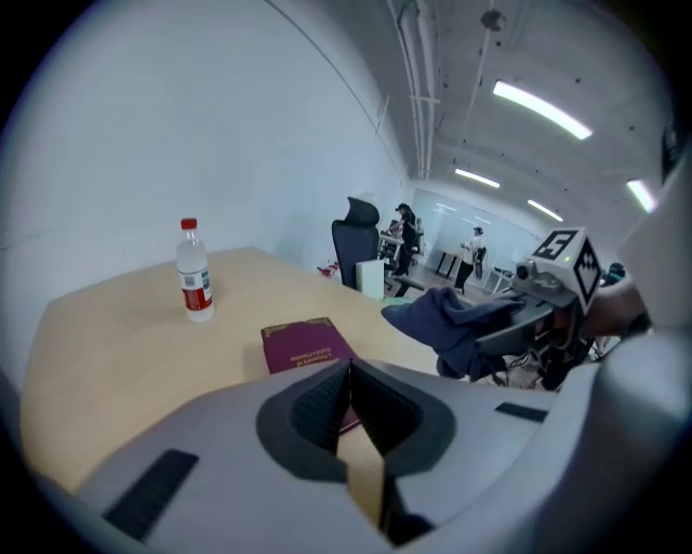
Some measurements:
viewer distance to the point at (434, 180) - 404.8 cm
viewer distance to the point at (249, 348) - 29.1 cm
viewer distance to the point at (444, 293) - 14.1 cm
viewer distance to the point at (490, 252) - 391.8 cm
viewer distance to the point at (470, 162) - 306.6 cm
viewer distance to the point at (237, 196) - 69.4 cm
